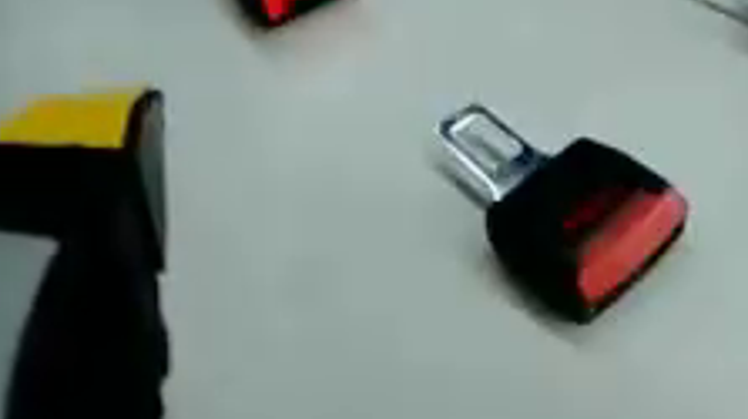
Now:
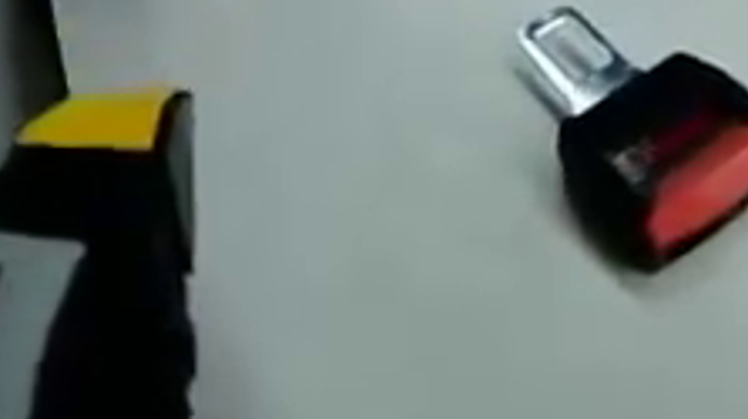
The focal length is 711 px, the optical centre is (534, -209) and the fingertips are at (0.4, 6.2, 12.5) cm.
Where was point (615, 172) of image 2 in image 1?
[543, 241]
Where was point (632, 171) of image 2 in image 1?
[558, 239]
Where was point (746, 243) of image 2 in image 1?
[655, 299]
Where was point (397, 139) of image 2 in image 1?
[337, 233]
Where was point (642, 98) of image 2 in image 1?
[555, 178]
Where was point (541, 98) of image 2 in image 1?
[463, 188]
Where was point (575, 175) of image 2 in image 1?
[504, 251]
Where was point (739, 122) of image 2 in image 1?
[643, 192]
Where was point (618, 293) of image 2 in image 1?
[553, 345]
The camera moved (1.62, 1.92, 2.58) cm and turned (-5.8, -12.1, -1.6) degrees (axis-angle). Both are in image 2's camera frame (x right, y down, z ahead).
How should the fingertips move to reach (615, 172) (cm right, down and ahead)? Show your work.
In image 1: (543, 241)
Lens distortion: too large to triangulate
Depth by eye ≈ 15.3 cm
Right of the camera ≈ 2.0 cm
Down from the camera ≈ 9.2 cm
From the fingertips = (right, down, depth) − fingertips = (2.0, 9.2, 15.3) − (0.4, 6.2, 12.5) = (1.6, 3.0, 2.8) cm
Between the fingers? no
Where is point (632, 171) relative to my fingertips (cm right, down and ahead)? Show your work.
In image 1: (558, 239)
Lens distortion: too large to triangulate
Depth by eye ≈ 15.2 cm
Right of the camera ≈ 2.4 cm
Down from the camera ≈ 9.1 cm
From the fingertips = (right, down, depth) − fingertips = (2.4, 9.1, 15.2) − (0.4, 6.2, 12.5) = (2.0, 2.9, 2.7) cm
Between the fingers? no
